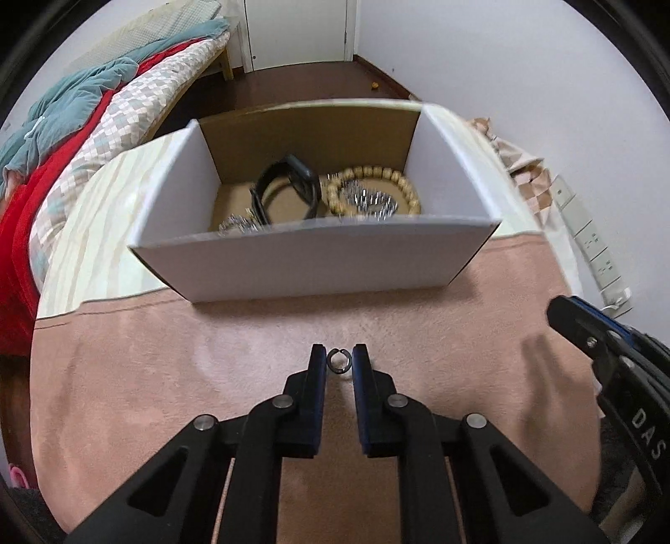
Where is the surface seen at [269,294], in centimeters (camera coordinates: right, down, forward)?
(-4.0, 0.6, 15.0)

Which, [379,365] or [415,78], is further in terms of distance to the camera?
[415,78]

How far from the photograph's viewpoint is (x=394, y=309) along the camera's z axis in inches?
6.13

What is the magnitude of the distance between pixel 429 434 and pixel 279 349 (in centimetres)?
10.2

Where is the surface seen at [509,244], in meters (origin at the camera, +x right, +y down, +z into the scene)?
(0.148, -0.034, 0.184)

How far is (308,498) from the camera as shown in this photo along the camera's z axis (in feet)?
0.34

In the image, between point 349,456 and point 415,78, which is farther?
point 415,78

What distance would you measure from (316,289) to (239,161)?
12.9cm

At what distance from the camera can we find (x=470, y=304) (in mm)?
158

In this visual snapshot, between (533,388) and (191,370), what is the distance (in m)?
0.23

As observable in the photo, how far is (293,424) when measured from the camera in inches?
2.71

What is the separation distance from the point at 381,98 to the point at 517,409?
1584mm

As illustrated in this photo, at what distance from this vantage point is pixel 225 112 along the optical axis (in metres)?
1.10

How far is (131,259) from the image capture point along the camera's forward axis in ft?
0.54

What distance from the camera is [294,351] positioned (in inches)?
5.60

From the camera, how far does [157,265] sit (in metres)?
0.11

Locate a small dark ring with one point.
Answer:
(337, 361)

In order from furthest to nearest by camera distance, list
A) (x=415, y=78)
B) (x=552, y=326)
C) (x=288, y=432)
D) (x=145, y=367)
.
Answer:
(x=415, y=78) > (x=145, y=367) > (x=552, y=326) > (x=288, y=432)
